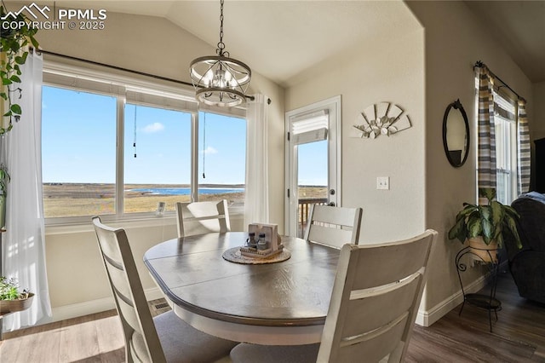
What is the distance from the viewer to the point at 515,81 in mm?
4066

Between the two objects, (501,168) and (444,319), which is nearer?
(444,319)

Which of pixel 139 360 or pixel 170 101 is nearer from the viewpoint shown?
pixel 139 360

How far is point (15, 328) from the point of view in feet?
7.07

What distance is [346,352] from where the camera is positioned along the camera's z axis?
754 millimetres

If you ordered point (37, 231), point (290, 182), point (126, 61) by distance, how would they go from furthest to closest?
point (290, 182), point (126, 61), point (37, 231)

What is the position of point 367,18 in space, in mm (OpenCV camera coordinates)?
(823, -1414, 2420)

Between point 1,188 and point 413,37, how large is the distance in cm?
348

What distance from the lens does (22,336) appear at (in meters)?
2.15

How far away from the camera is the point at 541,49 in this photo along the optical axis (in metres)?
3.73

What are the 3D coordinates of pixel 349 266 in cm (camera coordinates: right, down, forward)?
(18, 20, 67)

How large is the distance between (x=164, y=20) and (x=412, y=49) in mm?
2498

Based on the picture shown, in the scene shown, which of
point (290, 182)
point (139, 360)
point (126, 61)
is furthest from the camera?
point (290, 182)

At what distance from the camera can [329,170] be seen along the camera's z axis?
323 centimetres

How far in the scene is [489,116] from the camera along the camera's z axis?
9.67 feet

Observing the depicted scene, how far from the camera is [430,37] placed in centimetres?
239

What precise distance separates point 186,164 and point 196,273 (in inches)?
84.5

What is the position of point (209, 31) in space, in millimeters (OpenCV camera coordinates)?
(-694, -1645, 3055)

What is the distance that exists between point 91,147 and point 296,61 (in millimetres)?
2362

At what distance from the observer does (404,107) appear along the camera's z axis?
2.47 m

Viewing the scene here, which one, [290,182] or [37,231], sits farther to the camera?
[290,182]

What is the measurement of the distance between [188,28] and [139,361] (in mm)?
3141

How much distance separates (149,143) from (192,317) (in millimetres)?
2438
